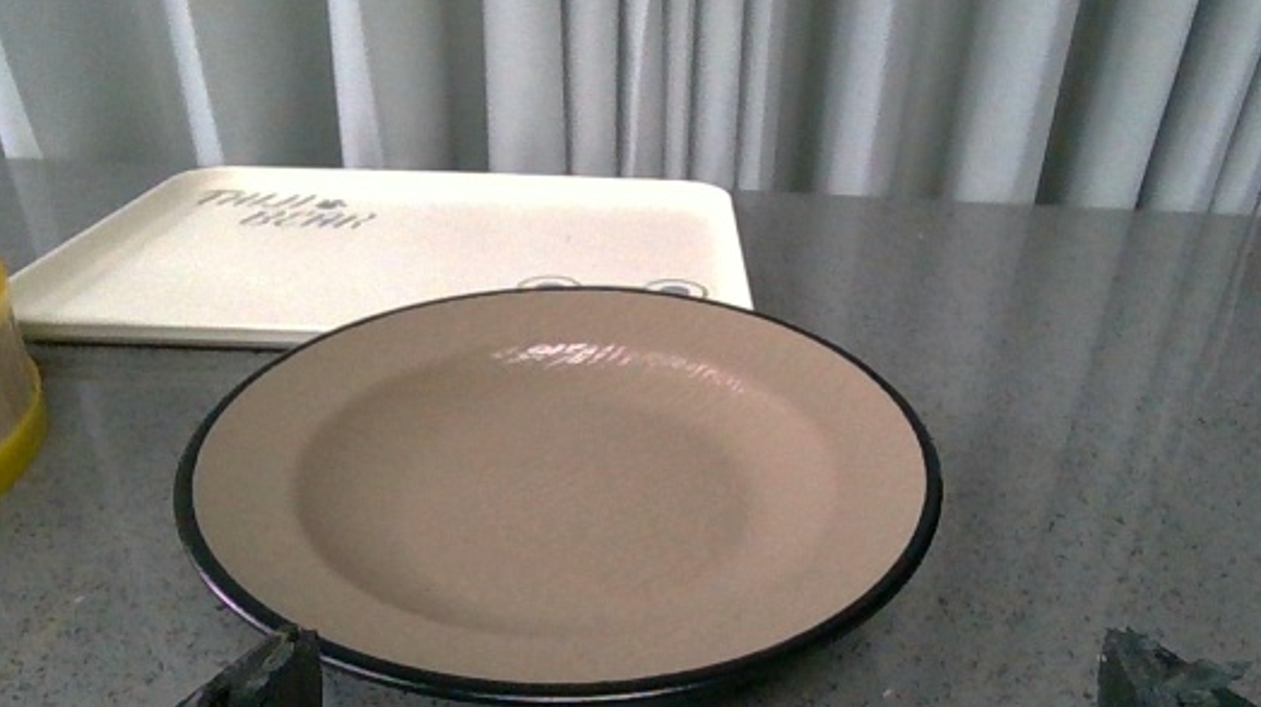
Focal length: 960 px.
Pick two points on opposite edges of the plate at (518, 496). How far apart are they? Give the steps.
Actual span ≈ 21.3 cm
Edges: (176, 495), (939, 495)
Span in pixels = 939 - 176 = 763 px
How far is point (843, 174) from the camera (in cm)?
71.2
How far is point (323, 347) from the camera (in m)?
0.345
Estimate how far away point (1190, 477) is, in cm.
37.2
